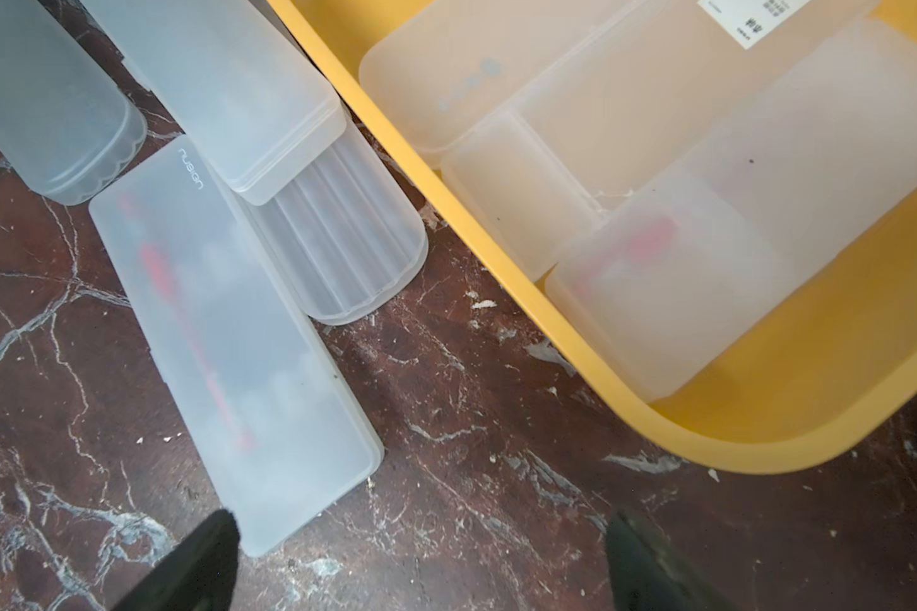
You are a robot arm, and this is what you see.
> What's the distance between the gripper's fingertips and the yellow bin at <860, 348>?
Around 163 mm.
